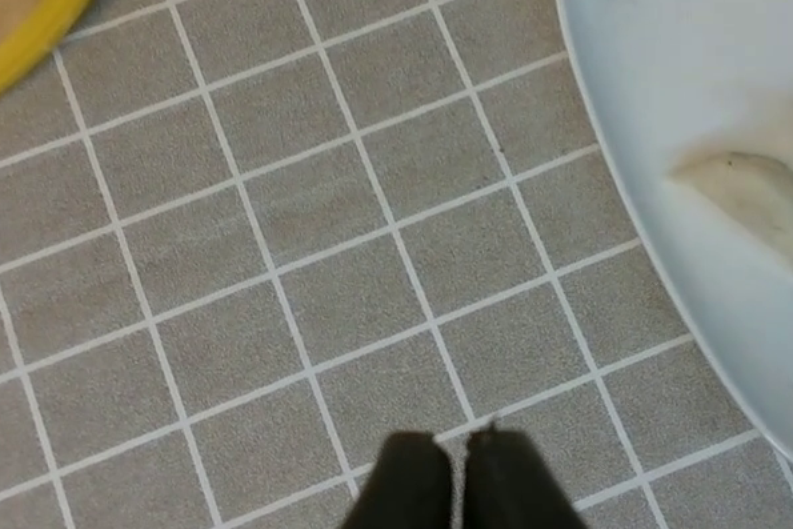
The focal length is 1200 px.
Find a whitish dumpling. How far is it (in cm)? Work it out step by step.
Pixel: (748, 183)
Opposite edges: (738, 225), (785, 166)
Apparent size = √((785 - 738)² + (225 - 166)²) = 75 px
Physical size ≈ 2.7 cm
Distance = focal length × physical size / apparent size = 1200 × 2.7 / 75 = 43.2 cm
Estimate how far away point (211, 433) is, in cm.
42.4
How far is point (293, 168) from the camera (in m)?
0.450
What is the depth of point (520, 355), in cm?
43.0
